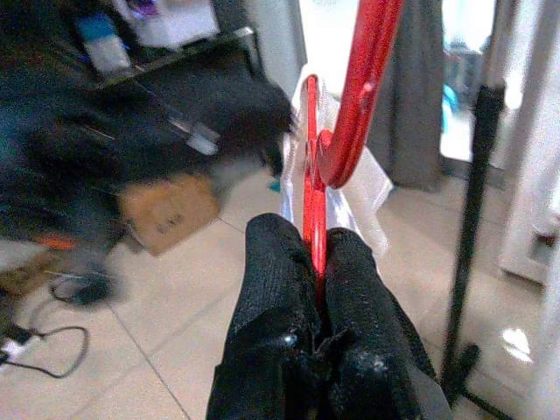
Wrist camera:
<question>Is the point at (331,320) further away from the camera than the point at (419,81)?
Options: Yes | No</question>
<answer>No</answer>
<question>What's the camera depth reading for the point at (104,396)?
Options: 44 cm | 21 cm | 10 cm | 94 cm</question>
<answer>94 cm</answer>
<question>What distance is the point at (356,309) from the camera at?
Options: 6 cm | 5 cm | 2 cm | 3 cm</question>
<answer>6 cm</answer>
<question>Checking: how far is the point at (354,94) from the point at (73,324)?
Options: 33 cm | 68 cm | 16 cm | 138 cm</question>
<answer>138 cm</answer>
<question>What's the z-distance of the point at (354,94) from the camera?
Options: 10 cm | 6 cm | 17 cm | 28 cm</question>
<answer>6 cm</answer>
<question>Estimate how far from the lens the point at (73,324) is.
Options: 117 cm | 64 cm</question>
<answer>117 cm</answer>
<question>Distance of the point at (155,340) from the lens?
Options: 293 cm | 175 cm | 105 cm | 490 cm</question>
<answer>105 cm</answer>
